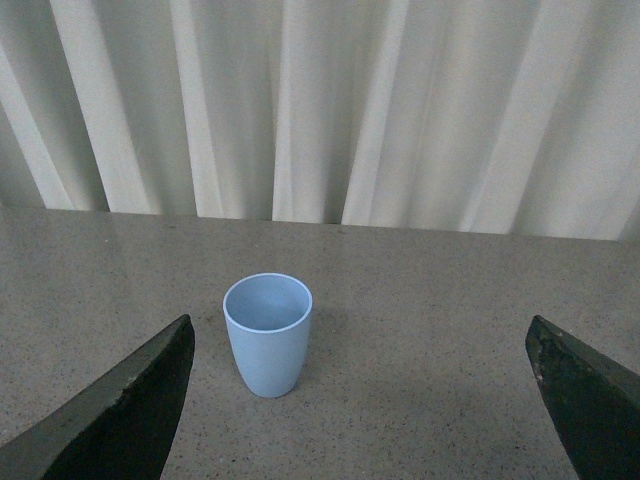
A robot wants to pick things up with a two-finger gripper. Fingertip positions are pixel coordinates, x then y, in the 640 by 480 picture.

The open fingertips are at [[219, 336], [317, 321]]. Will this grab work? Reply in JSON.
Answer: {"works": true}

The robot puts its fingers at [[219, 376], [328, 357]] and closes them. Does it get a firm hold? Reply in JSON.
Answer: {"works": false, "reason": "slips"}

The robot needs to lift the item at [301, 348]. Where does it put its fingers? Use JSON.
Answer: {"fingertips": [[219, 327], [317, 320]]}

